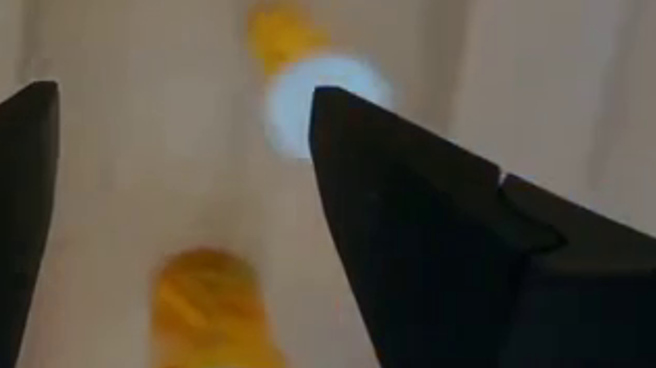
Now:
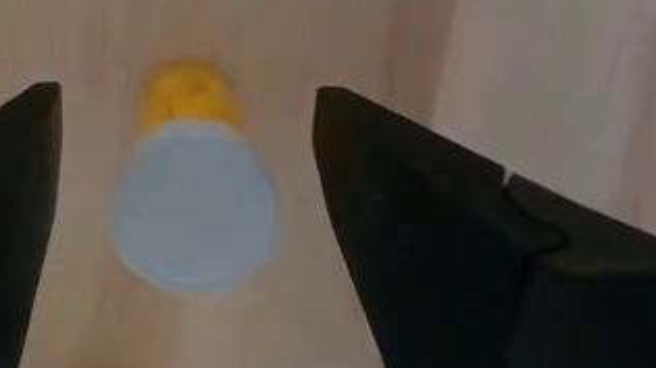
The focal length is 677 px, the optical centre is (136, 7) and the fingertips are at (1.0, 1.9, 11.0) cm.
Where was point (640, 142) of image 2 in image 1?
[632, 59]
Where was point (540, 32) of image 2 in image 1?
out of view
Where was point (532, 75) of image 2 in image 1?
[549, 8]
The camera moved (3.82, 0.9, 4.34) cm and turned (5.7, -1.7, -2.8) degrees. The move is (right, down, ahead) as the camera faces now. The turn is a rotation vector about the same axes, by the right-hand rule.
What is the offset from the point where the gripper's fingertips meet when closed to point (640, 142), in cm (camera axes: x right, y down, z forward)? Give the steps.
In image 1: (632, 59)
Lens distortion: small, but there's too little parallax to triangulate reliably
Depth by eye: about 15.1 cm
Right of the camera: about 11.4 cm
Down from the camera: about 3.1 cm
From the fingertips = (right, down, depth) - fingertips = (11.4, 3.1, 15.1) - (1.0, 1.9, 11.0) = (10.4, 1.2, 4.1) cm
Is that point where the fingertips would close? no
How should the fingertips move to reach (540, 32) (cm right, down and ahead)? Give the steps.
In image 1: out of view, so can't triangulate
Depth by eye: about 15.0 cm
Right of the camera: about 9.1 cm
Down from the camera: about 0.6 cm
From the fingertips = (right, down, depth) - fingertips = (9.1, 0.6, 15.0) - (1.0, 1.9, 11.0) = (8.1, -1.3, 4.0) cm
Is that point where the fingertips would close? no
